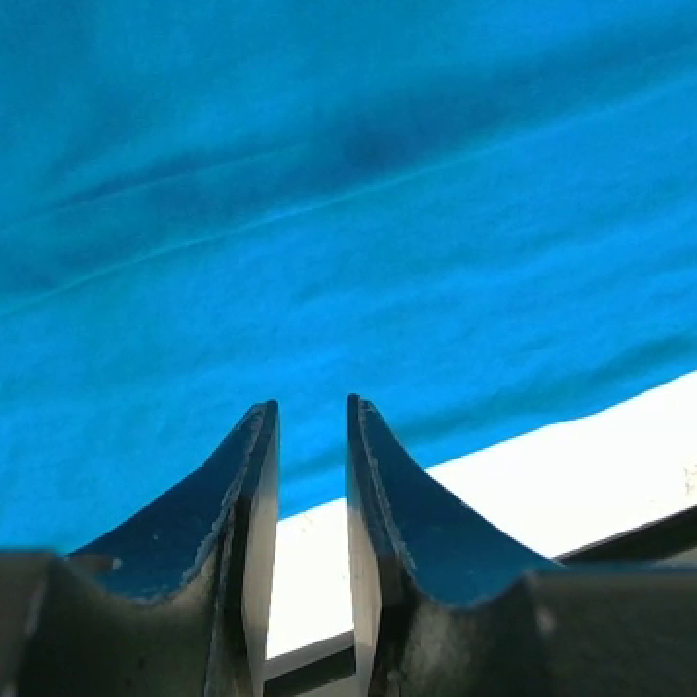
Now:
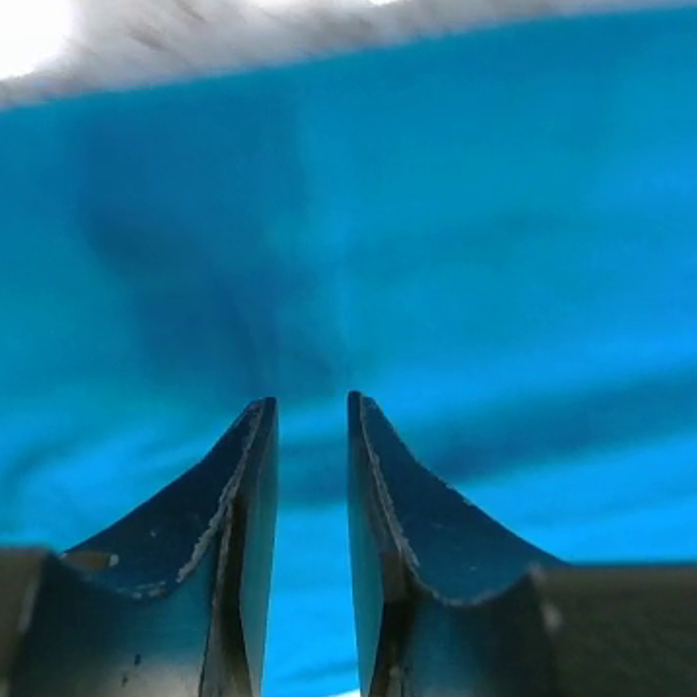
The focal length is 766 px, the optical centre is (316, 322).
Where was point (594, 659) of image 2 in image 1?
on the gripper
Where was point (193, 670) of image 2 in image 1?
on the gripper
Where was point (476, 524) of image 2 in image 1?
on the gripper
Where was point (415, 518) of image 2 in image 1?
on the gripper
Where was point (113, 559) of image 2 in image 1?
on the gripper
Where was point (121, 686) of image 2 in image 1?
on the gripper
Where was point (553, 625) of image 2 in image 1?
on the gripper
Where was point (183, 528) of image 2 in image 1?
on the gripper
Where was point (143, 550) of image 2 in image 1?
on the gripper
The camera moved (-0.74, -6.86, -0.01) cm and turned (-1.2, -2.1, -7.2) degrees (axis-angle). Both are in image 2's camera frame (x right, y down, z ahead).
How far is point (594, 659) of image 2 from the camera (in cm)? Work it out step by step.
Match in image 1: it moves with the camera, so can't triangulate
Estimated depth ≈ 3.5 cm
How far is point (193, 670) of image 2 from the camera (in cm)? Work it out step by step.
Match in image 1: it moves with the camera, so can't triangulate
Estimated depth ≈ 7.6 cm
